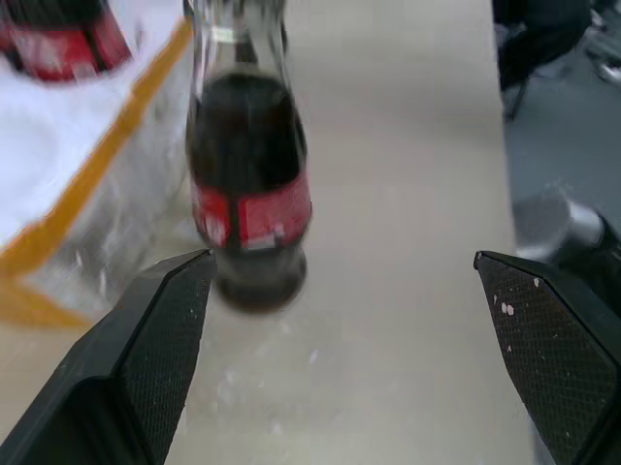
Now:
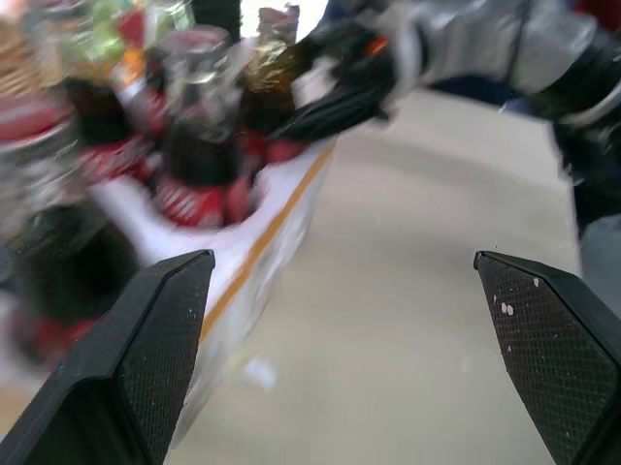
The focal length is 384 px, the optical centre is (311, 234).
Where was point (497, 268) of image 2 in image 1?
on the gripper
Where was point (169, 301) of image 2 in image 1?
on the gripper
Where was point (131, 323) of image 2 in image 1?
on the gripper
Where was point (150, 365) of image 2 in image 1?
on the gripper
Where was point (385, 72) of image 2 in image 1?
out of view
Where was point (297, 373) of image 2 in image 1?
hidden
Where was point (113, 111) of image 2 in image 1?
out of view
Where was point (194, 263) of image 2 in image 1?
on the gripper
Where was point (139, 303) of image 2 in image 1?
on the gripper
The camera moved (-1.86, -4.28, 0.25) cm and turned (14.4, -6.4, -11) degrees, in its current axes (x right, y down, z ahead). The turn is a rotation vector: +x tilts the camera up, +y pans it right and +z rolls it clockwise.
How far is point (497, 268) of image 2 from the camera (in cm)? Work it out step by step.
In image 1: it moves with the camera, so can't triangulate
Depth by eye ≈ 9.3 cm
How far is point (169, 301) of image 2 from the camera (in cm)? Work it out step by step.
In image 1: it moves with the camera, so can't triangulate
Depth by eye ≈ 7.3 cm
